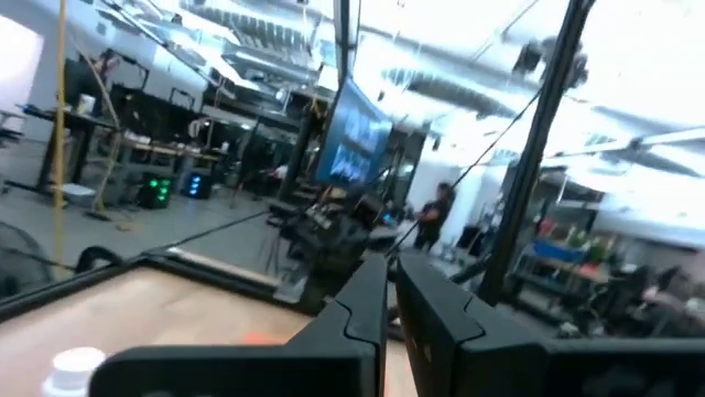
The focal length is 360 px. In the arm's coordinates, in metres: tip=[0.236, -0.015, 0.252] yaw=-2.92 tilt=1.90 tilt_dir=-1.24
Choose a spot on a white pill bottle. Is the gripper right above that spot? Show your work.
White pill bottle: pixel (77, 362)
Where the gripper would land: below the picture
Offset right in the picture ≈ -0.204 m
Offset up in the picture ≈ 0.194 m
Picture right, in the arm's axes = (cos(yaw), sin(yaw)) = (cos(-2.92), sin(-2.92)) = (-0.976, -0.220)
Picture up, in the arm's axes = (-sin(yaw), cos(yaw)) = (0.220, -0.976)
Move = offset right × picture right + offset up × picture up = -0.204 × (-0.976, -0.220) + 0.194 × (0.220, -0.976) = (0.242, -0.144) m
Target = tip + move = (0.236, -0.015) + (0.242, -0.144) = (0.478, -0.159) m
Length of the move = √(0.242² + (-0.144)²) = 0.282 m
Lined up (within 0.02 m)? 0.282 ≥ 0.02, so no
